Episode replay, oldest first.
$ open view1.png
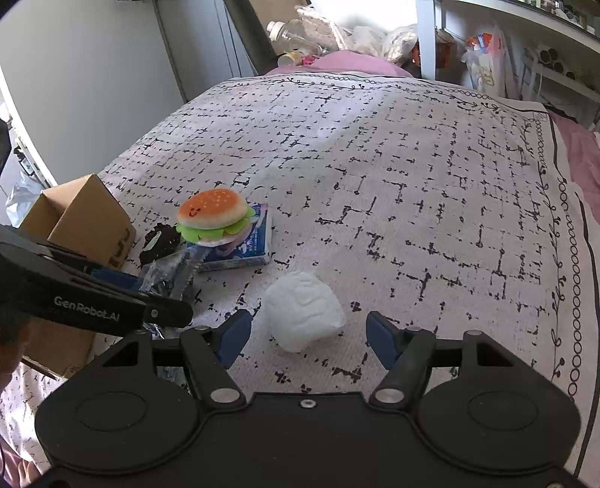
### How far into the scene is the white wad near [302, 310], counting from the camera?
about 13.7 cm

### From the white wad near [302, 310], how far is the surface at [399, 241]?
about 11.2 cm

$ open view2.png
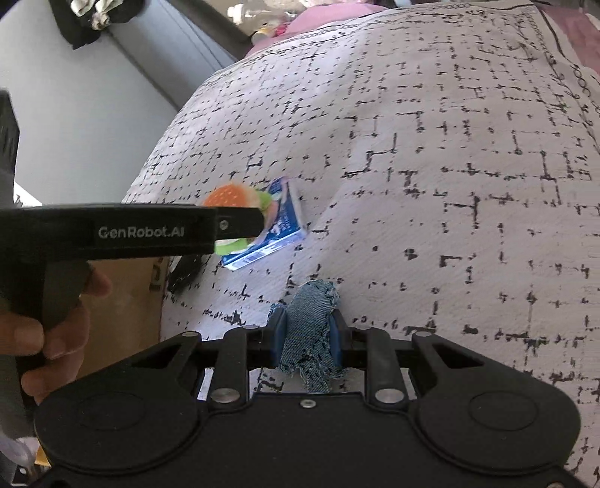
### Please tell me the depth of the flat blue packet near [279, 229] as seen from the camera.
about 19.7 cm

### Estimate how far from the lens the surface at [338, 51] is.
about 34.8 cm

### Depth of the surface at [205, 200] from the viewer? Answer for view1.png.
about 20.4 cm

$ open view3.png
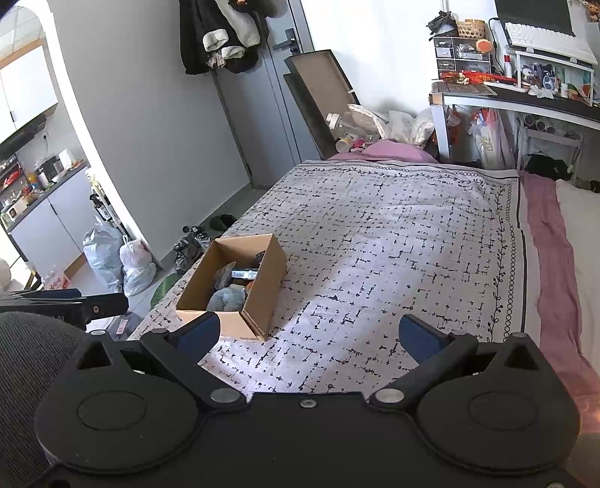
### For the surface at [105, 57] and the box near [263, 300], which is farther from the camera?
the surface at [105, 57]

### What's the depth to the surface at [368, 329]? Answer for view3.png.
about 43.2 cm

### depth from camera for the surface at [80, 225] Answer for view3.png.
about 192.1 cm

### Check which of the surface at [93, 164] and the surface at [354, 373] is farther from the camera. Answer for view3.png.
the surface at [93, 164]

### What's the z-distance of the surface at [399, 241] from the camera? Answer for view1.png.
about 21.3 cm

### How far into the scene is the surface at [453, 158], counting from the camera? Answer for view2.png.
about 17.5 cm

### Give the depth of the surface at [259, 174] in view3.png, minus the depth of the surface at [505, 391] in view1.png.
194.3 cm

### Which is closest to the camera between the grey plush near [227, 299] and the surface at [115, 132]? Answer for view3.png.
the grey plush near [227, 299]

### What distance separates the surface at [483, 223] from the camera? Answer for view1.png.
about 21.1 cm

